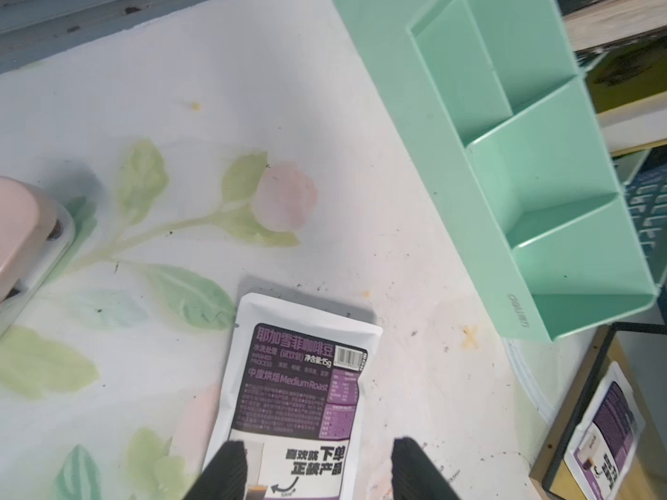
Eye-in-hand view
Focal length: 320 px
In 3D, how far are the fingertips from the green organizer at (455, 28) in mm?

235

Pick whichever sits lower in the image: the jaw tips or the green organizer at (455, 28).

the jaw tips

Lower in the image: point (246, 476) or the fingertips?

point (246, 476)

